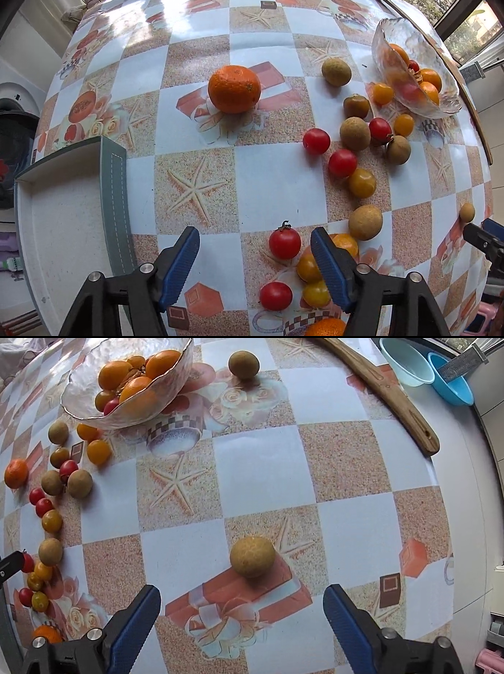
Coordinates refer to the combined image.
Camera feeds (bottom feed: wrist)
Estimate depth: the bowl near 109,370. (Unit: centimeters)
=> 14.1
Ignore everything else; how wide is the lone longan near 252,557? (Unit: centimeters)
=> 2.8
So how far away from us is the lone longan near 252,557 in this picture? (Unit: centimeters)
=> 12.8
